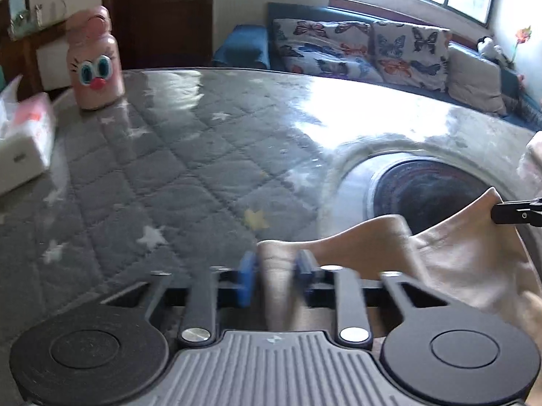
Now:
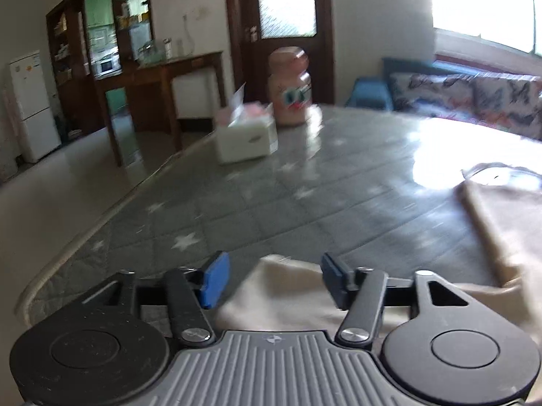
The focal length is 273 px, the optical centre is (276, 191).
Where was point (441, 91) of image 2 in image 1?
[331, 37]
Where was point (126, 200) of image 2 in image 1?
out of view
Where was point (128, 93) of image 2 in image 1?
[4, 71]
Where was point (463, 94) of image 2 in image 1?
[357, 41]
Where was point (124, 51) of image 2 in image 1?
[1, 25]
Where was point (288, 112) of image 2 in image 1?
[91, 91]
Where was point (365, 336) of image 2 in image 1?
on the gripper
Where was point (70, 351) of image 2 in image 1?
on the gripper
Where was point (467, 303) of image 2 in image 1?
on the gripper
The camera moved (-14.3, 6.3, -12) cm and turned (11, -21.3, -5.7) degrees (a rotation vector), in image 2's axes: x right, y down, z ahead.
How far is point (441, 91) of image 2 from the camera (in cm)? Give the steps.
In image 1: (331, 37)
Lens distortion: too large to triangulate
Depth by eye ~ 146.4 cm
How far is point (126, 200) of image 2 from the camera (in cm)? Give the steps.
In image 1: out of view, so can't triangulate
Depth by eye ~ 32.7 cm
